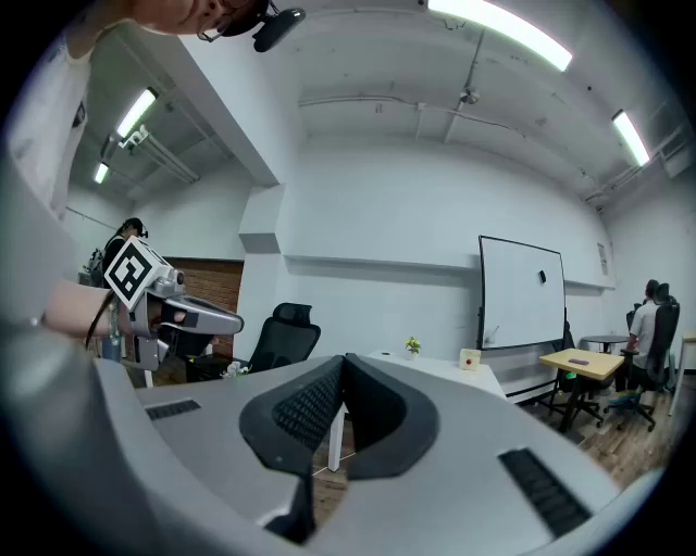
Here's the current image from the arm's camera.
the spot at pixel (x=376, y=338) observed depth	1.36 m.
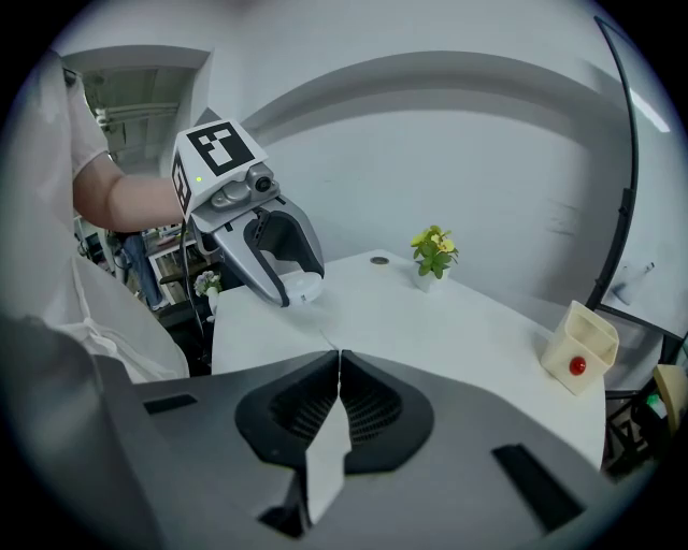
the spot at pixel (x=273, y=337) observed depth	0.28 m.
